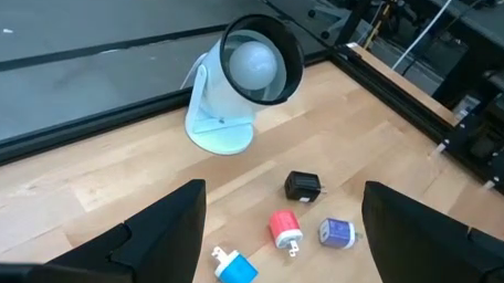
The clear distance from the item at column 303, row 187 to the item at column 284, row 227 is 4.5 cm.
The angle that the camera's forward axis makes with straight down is 49°.
